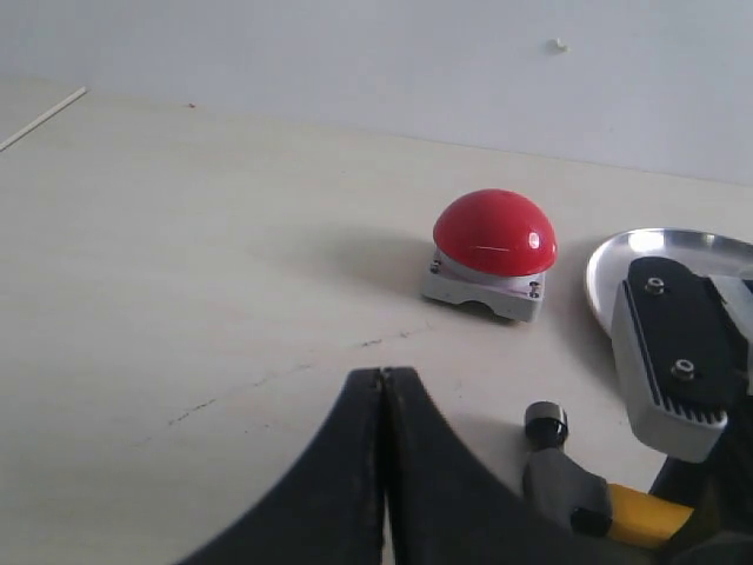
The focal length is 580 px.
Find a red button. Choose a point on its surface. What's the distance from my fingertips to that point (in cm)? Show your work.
Where the fingertips would meet: pixel (382, 411), depth ≈ 12.0 cm
Red button: pixel (494, 231), depth ≈ 41.0 cm
Forward = object depth - fingertip depth = 41.0 - 12.0 = 29.0 cm
Right of the fingertips ≈ 8.4 cm
Down from the fingertips ≈ -5.0 cm
Distance = √(forward² + right² + down²) = √(29.0² + 8.4² + (-5.0)²) = 30.6 cm
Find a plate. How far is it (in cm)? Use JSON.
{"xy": [606, 277], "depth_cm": 48.0}
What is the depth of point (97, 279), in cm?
41.1
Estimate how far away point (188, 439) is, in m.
0.31
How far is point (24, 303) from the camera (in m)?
0.38
